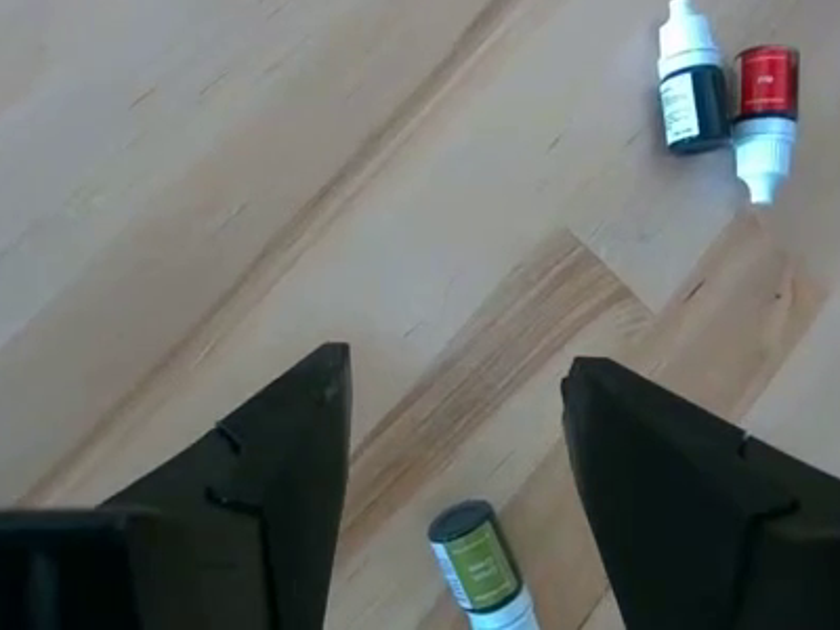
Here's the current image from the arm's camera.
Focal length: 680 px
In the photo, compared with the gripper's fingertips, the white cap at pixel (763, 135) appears higher.
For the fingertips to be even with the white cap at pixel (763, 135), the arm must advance 12.3 centimetres.
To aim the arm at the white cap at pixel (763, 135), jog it 10.6 centimetres right and 1.9 centimetres up.
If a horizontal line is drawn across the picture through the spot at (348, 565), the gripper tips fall above it.
